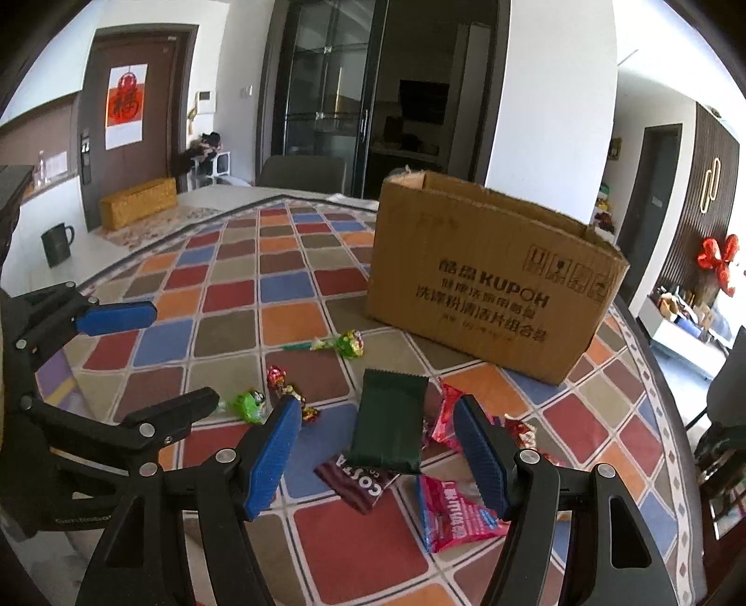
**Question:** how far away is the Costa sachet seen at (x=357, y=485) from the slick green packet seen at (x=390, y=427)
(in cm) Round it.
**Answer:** About 5 centimeters apart.

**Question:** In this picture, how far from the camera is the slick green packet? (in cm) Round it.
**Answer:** It's about 19 centimeters away.

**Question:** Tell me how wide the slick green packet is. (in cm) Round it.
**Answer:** Somewhere near 5 centimeters.

